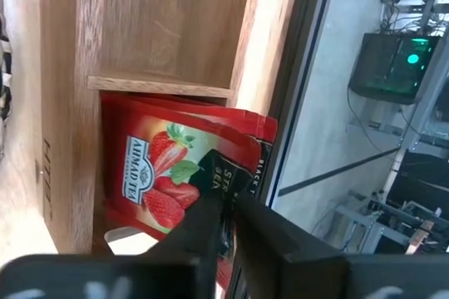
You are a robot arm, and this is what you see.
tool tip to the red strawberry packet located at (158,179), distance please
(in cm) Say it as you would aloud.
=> three centimetres
